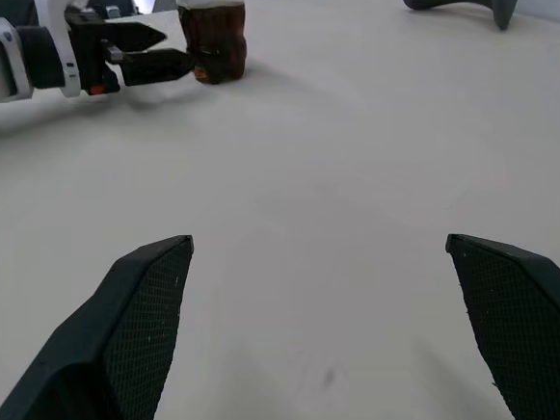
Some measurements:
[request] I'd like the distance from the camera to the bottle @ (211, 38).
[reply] 36.3 cm.
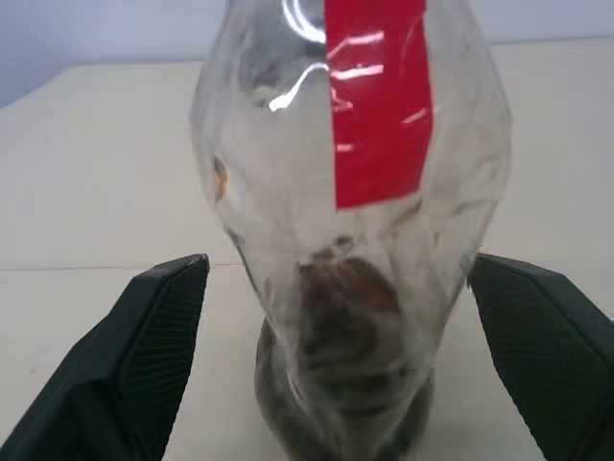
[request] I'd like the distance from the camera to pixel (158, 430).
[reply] 6.9 cm.
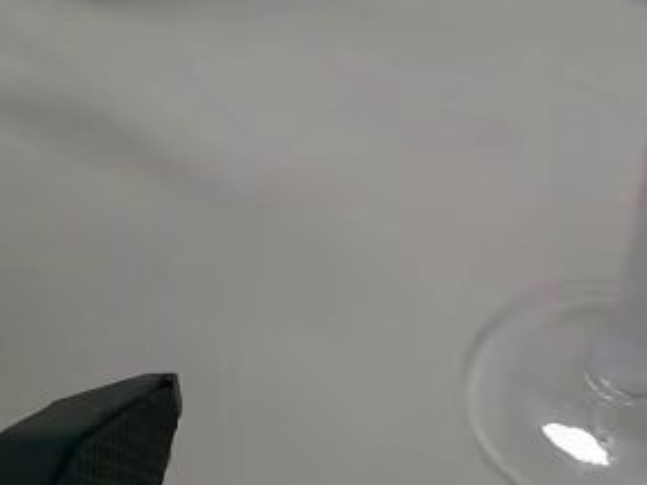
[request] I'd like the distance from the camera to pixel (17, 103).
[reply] 29.1 cm.
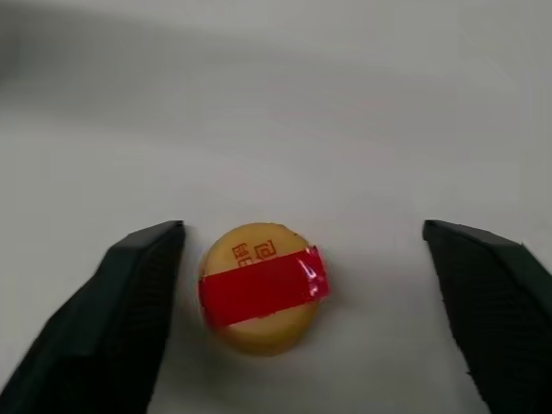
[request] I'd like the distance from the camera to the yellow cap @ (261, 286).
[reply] 8.6 cm.
